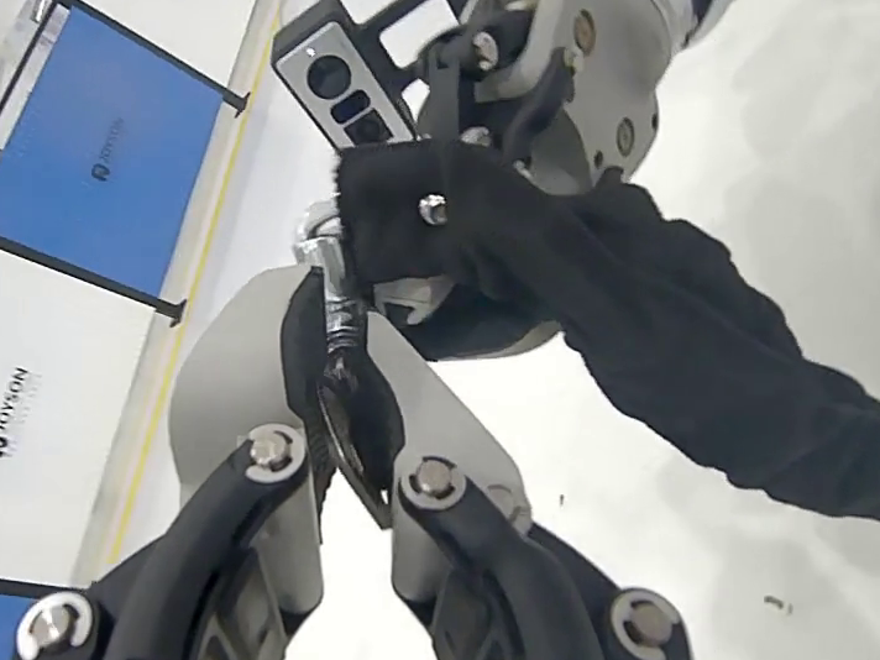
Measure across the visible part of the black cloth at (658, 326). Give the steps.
Real span ~ 4.5 cm
Edges: (622, 413), (699, 229)
Apparent span = sqrt((699 - 622)**2 + (413 - 229)**2) = 199 px
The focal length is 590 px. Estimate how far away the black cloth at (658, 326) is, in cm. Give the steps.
Distance from the camera = focal length * real span / apparent span = 590 * 4.5 / 199 = 13.3 cm
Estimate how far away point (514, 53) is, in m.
0.157
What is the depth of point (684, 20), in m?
0.182
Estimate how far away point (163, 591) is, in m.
0.072
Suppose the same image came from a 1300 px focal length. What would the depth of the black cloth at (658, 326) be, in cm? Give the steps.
Distance from the camera = focal length * real span / apparent span = 1300 * 4.5 / 199 = 29.4 cm
